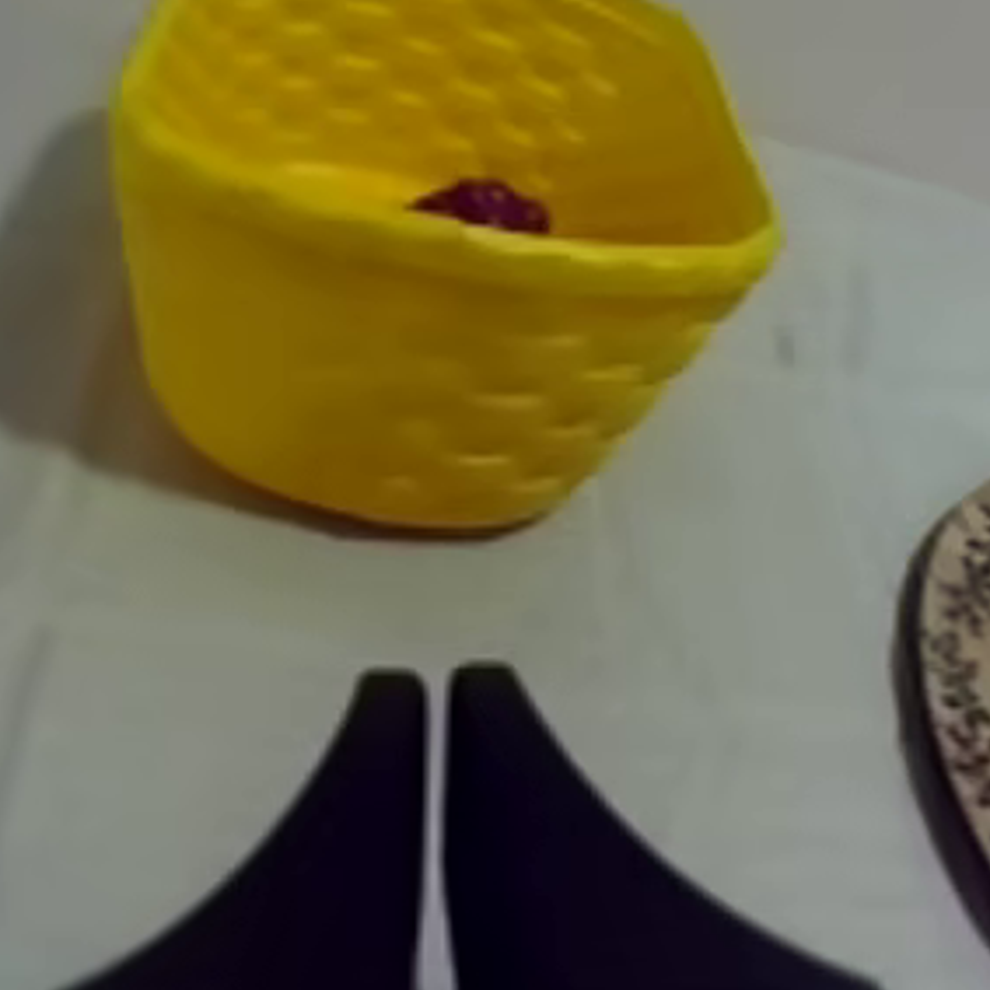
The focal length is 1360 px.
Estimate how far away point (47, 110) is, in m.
0.559
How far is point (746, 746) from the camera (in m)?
0.375
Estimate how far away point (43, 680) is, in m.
0.338
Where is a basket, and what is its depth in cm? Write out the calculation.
Pixel: (418, 334)
Edges: (113, 136), (723, 319)
Apparent span = sqrt((723 - 113)**2 + (319 - 136)**2) = 637 px
True span ~ 17.0 cm
Depth = focal length * true span / apparent span = 1360 * 17.0 / 637 = 36.3 cm
